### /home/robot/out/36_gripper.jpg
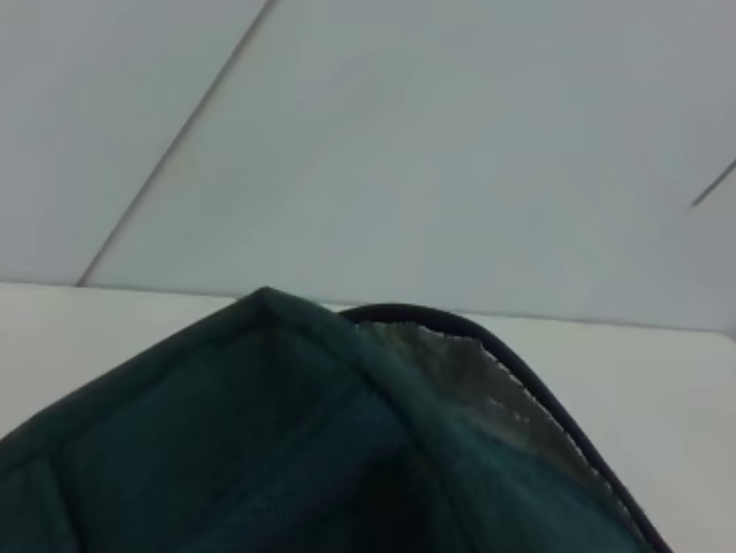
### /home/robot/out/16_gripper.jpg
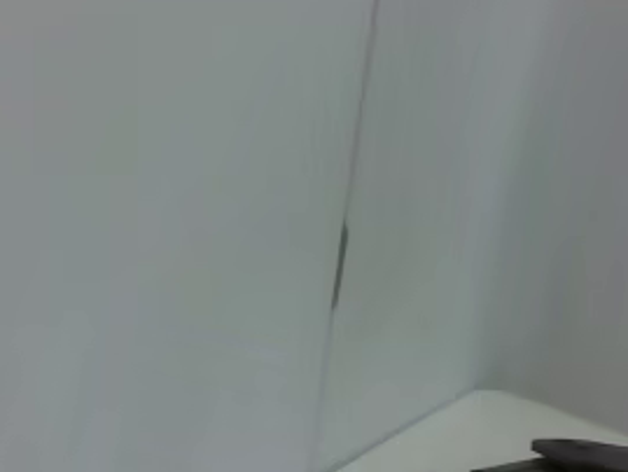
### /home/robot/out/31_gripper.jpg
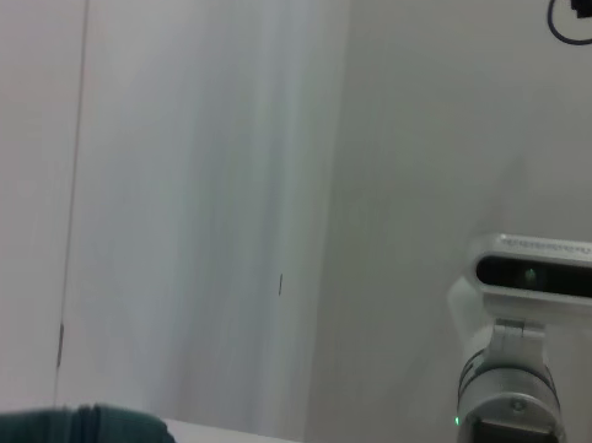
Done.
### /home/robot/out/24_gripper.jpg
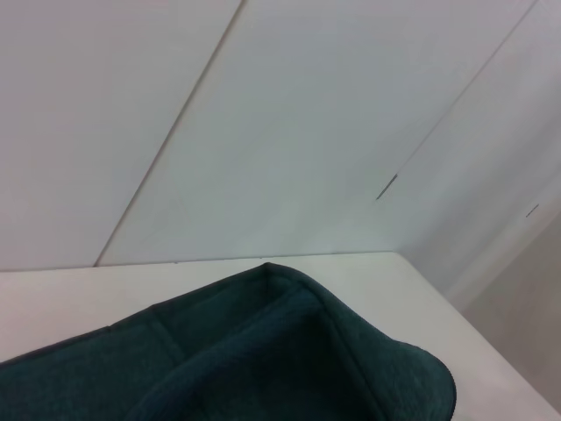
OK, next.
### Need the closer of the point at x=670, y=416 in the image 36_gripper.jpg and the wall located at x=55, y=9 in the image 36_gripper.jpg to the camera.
the wall located at x=55, y=9 in the image 36_gripper.jpg

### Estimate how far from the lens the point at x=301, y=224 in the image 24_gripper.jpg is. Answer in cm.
63.4 centimeters

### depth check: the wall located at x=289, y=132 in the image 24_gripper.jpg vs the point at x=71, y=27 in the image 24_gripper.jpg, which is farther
the wall located at x=289, y=132 in the image 24_gripper.jpg

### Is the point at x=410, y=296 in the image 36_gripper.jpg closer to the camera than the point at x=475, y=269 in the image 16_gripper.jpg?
yep

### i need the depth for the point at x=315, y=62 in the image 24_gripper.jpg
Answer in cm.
44.0 centimeters

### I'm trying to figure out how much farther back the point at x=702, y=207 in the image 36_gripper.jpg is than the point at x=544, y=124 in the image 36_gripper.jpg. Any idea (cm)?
15.8 centimeters

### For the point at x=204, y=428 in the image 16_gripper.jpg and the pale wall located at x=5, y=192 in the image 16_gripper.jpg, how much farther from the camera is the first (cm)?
15.5 centimeters

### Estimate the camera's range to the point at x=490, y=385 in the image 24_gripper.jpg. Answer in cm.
72.9 centimeters

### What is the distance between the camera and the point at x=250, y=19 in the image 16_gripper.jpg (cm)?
58.4 centimeters

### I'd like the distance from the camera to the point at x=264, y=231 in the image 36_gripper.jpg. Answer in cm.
54.0 centimeters

